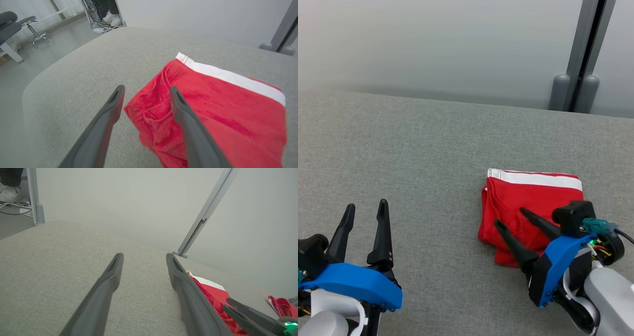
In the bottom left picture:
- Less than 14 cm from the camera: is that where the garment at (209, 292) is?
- no
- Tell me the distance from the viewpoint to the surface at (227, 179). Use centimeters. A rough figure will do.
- 56 cm
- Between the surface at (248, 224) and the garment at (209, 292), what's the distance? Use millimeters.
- 624 mm
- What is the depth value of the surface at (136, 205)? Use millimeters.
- 674 mm
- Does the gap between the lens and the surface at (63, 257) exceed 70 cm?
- no
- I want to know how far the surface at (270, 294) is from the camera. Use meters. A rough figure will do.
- 0.47 m
